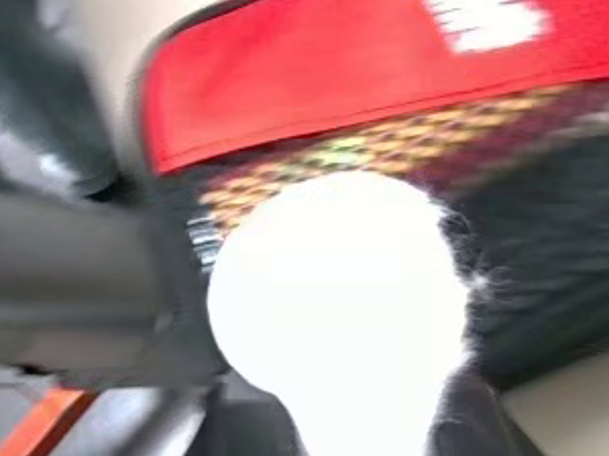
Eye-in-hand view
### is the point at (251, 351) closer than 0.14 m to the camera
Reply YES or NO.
YES

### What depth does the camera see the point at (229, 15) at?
0.179 m

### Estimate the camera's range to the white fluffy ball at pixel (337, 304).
0.082 m

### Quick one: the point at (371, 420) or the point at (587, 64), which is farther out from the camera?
the point at (587, 64)

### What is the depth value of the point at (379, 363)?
0.078 m

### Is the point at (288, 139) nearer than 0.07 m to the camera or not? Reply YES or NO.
NO

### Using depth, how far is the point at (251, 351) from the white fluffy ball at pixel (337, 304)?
0.010 m

